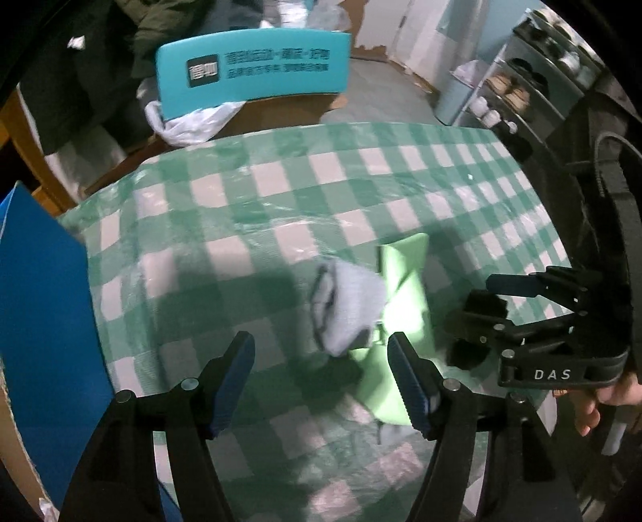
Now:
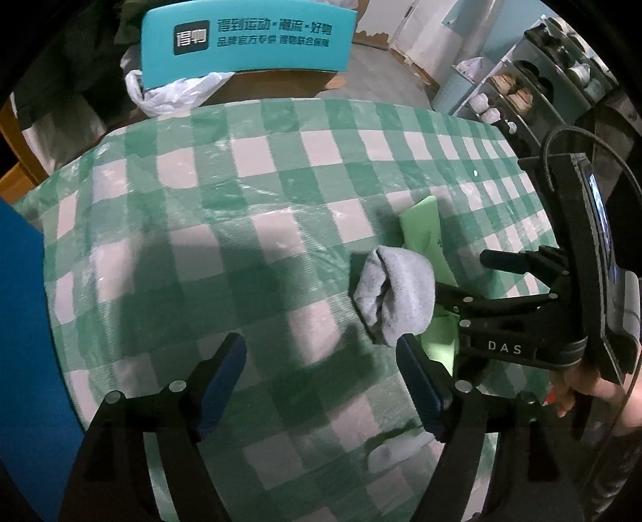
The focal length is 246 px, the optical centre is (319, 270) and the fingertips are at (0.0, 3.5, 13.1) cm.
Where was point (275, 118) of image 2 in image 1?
[286, 145]
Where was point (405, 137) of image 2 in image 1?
[400, 152]
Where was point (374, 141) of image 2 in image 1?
[373, 157]
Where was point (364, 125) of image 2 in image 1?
[363, 144]
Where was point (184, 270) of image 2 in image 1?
[222, 271]
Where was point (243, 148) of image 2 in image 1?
[262, 172]
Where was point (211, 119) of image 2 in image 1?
[232, 148]
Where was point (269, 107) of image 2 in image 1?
[281, 135]
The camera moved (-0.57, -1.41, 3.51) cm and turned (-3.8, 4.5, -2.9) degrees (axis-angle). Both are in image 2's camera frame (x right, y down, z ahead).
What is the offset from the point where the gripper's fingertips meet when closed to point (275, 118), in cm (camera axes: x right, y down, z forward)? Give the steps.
Match in image 1: (286, 145)
Lens distortion: too large to triangulate
Depth ≈ 17.4 cm
Right of the camera ≈ -3.6 cm
Down from the camera ≈ -12.6 cm
Offset = (right, down, depth) - fingertips = (-3.6, -12.6, 17.4) - (0.0, 3.5, 13.1) = (-3.6, -16.1, 4.3) cm
Between the fingers? no
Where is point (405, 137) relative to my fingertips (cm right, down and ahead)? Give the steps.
Match in image 1: (400, 152)
Lens distortion: large, but it has little effect on this depth
With the camera's turn undone = (400, 152) rotated by (3.8, -4.5, 2.9) degrees = (388, 138)
Shift in x = 388 - 405 = -17 px
Pixels from centre = 388 - 319 = 69 px
Depth = (focal length * move right - pixels from centre * move ahead) / shift = (246 * (-0.57) - 69 * 3.51) / (-17) = (-140.22 - 242.19) / (-17) = -382.41 / (-17) = 22.5 cm
Right of the camera ≈ 9.2 cm
Down from the camera ≈ -14.3 cm
Offset = (right, down, depth) - fingertips = (9.2, -14.3, 22.5) - (0.0, 3.5, 13.1) = (9.2, -17.8, 9.4) cm
Between the fingers? no
